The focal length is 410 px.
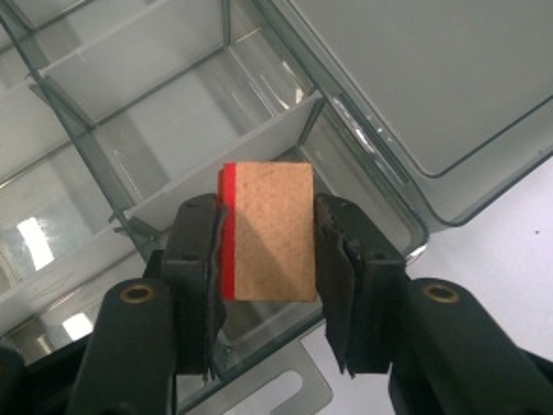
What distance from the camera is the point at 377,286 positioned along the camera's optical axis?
73 mm

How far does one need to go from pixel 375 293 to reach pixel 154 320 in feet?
0.125

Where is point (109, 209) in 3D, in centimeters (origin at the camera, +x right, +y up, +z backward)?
(-6.0, -0.1, -14.1)

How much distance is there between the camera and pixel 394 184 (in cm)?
11.1

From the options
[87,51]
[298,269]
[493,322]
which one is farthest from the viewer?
[87,51]

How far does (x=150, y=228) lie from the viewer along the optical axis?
12.0 cm

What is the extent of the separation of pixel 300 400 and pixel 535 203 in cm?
11.3

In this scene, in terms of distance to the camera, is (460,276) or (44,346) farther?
(460,276)

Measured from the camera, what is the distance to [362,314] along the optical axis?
0.246 ft

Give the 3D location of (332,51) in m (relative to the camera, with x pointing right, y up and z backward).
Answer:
(0.020, 0.057, -0.151)

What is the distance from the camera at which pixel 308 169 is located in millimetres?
90

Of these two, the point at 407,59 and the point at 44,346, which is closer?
the point at 44,346

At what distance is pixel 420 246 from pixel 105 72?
0.105 meters

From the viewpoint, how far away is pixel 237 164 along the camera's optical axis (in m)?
0.089

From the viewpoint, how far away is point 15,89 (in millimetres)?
104

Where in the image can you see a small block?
(267, 231)

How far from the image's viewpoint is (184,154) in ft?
0.481

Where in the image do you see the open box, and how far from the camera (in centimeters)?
(68,117), 11.6 centimeters

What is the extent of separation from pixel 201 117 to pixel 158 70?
0.074 feet
